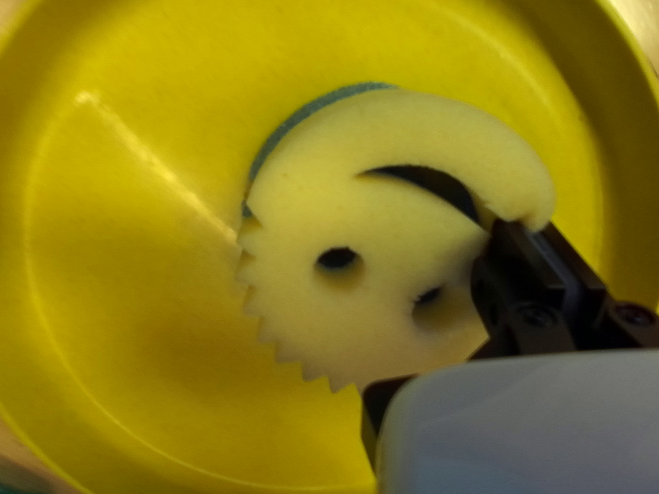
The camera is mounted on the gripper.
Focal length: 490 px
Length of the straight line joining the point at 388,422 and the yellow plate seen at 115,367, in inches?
6.0 in
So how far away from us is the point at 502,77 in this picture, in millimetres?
166 mm
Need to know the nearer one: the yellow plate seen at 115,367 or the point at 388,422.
the point at 388,422
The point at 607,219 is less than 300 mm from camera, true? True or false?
true
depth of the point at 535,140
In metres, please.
0.176 m
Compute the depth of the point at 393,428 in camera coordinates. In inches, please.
2.8 in
